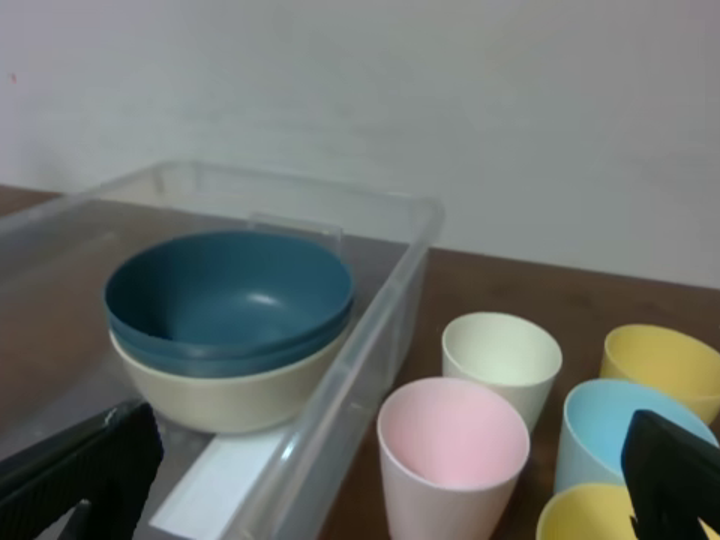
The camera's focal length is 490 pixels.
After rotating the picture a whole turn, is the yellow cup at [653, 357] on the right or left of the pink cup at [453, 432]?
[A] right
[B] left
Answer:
A
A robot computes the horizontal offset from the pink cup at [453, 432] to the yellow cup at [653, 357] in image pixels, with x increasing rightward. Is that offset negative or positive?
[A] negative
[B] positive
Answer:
B
